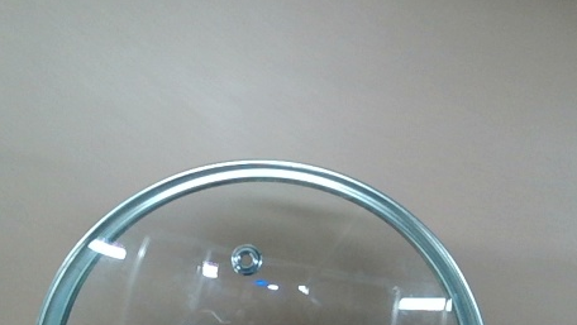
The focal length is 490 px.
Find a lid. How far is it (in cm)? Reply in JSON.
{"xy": [284, 263], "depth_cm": 31.7}
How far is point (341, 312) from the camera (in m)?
0.321
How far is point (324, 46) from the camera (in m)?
0.338
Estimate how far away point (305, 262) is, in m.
0.319
